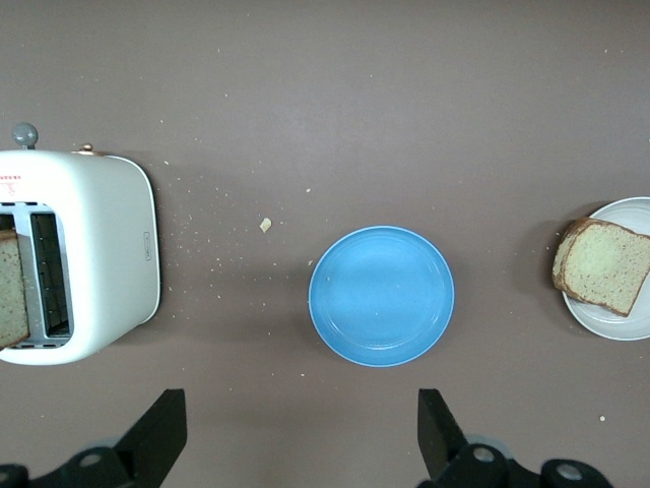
In the real world, how wide is the blue plate, in centimeters?
=> ~19.7 cm
Is the slice at (601,266) nearer to the camera than the toaster, or the other way round?
=> the toaster
